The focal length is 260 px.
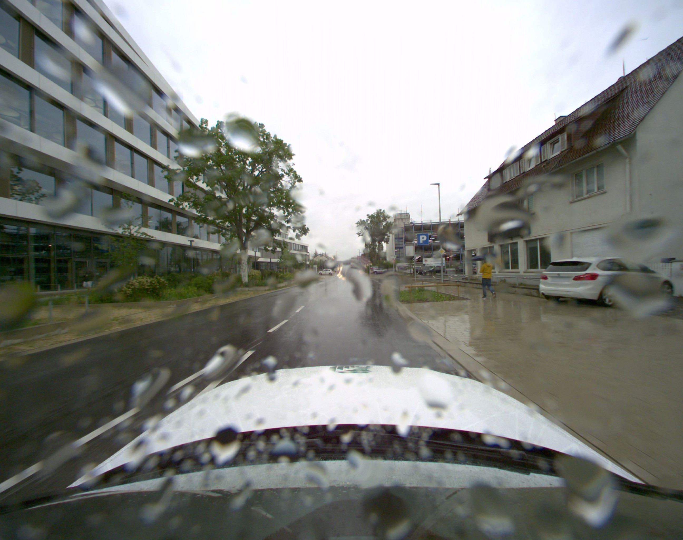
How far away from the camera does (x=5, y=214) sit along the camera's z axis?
1637 cm

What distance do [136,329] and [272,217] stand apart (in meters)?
16.5

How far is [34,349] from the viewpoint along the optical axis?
5274mm

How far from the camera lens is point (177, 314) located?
9.32 metres

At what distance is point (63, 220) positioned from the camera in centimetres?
1970

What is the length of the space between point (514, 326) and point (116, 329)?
10386mm

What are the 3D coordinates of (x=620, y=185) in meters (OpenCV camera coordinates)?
(11.73, -3.51, 10.93)

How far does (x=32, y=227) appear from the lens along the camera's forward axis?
18405mm

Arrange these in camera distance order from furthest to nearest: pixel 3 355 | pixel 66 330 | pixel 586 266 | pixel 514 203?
pixel 514 203 > pixel 586 266 > pixel 66 330 > pixel 3 355

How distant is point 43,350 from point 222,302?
6.98 m

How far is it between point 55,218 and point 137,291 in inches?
557

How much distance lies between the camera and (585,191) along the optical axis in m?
12.7

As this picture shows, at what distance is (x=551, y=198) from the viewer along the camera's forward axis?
1449cm

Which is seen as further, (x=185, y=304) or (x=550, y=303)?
(x=185, y=304)

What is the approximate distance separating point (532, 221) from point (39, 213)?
33.6 meters

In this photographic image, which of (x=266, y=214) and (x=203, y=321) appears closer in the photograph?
(x=203, y=321)

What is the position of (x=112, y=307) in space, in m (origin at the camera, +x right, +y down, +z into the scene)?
(-9.71, 1.60, 10.59)

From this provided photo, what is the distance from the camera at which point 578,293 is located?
804 centimetres

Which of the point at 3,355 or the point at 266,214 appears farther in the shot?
the point at 266,214

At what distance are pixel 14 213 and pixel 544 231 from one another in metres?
33.6

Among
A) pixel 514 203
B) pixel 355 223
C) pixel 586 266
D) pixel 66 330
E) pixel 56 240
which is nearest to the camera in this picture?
pixel 66 330

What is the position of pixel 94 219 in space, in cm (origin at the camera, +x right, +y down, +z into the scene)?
(-2182, -420, 2218)

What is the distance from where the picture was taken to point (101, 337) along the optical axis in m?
6.15
